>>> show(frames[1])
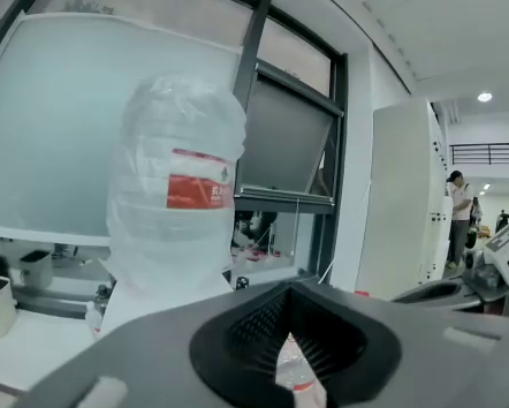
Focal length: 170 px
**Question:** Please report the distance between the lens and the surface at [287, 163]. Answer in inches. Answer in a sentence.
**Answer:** That's 45.5 in.

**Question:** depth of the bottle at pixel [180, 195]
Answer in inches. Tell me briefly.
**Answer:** About 11.3 in.

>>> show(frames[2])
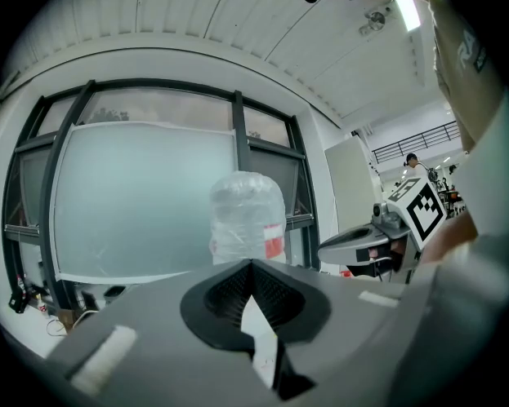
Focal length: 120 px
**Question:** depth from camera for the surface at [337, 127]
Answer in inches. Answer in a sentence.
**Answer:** Its depth is about 73.5 in.

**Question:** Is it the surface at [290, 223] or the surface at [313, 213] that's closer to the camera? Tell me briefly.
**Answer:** Should be the surface at [290, 223].

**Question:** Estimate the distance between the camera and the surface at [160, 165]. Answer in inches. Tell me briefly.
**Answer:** Approximately 29.2 in.

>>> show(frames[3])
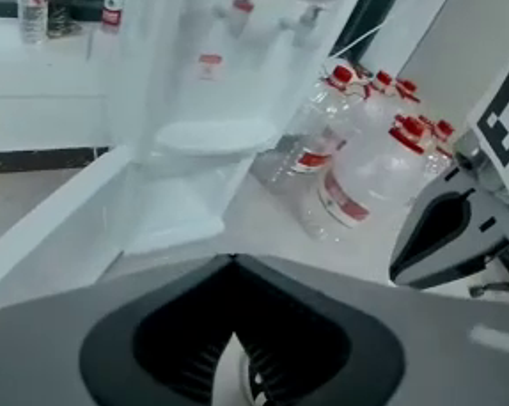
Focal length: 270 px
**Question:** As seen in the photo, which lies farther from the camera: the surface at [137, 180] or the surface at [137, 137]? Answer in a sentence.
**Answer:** That's the surface at [137, 180].

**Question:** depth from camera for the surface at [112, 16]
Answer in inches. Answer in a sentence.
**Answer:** Its depth is about 22.3 in.

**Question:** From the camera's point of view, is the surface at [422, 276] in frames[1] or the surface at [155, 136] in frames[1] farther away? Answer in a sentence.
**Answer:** I'd go with the surface at [422, 276] in frames[1].

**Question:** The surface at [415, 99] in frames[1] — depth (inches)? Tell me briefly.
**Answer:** Close to 28.9 in.

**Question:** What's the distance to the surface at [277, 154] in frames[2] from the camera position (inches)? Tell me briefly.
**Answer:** 51.7 in or so.

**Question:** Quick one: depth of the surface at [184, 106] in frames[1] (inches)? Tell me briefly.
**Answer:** Somewhere near 10.7 in.

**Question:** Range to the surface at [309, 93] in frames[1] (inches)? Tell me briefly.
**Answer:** Looks like 42.0 in.

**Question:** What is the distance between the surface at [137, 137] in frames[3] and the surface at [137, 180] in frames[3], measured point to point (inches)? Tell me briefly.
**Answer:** ~4.8 in

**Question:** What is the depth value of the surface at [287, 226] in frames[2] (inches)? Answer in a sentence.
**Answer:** That's 47.5 in.

